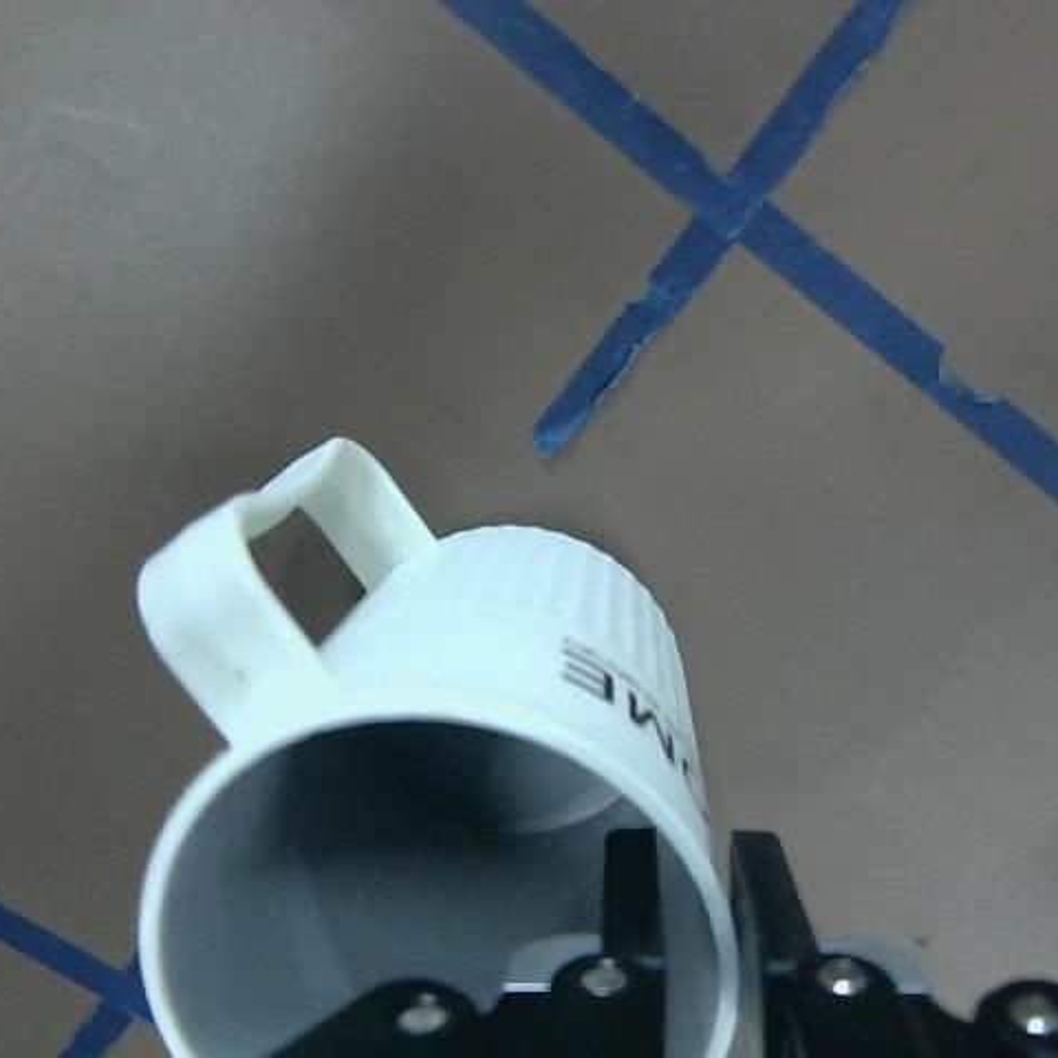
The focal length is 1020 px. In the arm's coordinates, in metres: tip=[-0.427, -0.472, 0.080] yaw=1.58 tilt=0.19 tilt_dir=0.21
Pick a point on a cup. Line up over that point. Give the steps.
Cup: pixel (415, 792)
Where the gripper would land: (688, 898)
Offset right in the image ≈ -0.054 m
Offset up in the image ≈ -0.019 m (measured in the arm's xy plane; from this camera angle, the point appears above the landing spot)
Image right, in the arm's axes = (cos(yaw), sin(yaw)) = (cos(1.58), sin(1.58)) = (-0.009, 1.000)
Image up, in the arm's axes = (-sin(yaw), cos(yaw)) = (-1.000, -0.009)
Move = offset right · image right + offset up · image up = -0.054 · (-0.009, 1.000) + (-0.019) · (-1.000, -0.009) = (0.019, -0.054) m
New position = tip + move = (-0.427, -0.472) + (0.019, -0.054) = (-0.408, -0.526) m
Distance to move = √(0.019² + (-0.054)²) = 0.057 m
Lined up before the move (within 0.02 m)? 0.057 ≥ 0.02, so no
